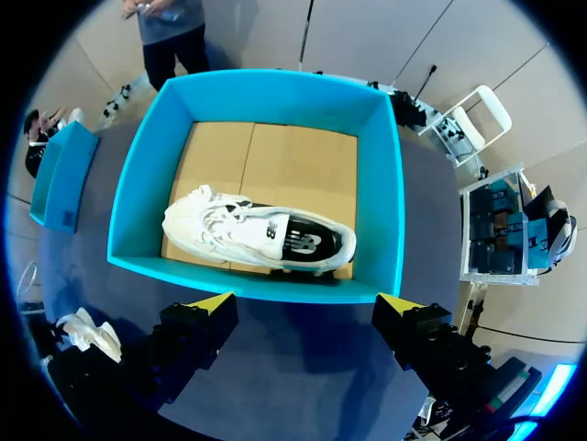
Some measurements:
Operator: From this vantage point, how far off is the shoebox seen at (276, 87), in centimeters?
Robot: 24.7 cm
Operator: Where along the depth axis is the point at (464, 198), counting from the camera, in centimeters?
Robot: 123.9 cm
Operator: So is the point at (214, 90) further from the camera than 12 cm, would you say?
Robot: yep
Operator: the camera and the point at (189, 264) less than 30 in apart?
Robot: yep
